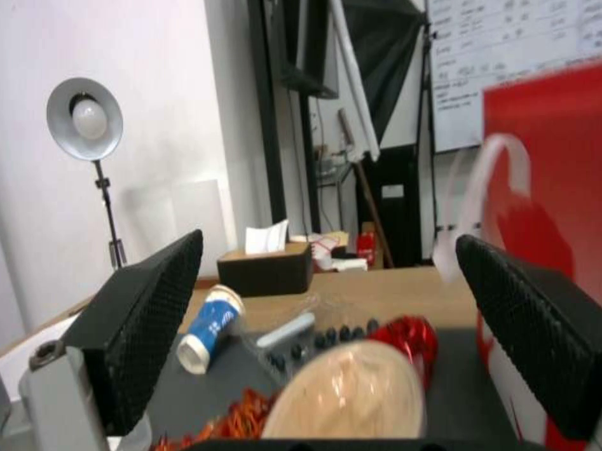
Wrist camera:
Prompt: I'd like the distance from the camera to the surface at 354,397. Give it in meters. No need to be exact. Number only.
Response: 0.4

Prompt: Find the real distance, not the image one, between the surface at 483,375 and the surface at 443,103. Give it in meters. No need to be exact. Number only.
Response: 2.1

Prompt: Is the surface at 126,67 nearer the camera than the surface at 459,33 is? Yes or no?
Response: yes

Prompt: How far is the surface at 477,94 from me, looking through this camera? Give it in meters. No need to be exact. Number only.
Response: 2.1

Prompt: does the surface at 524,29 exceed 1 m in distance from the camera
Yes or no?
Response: yes

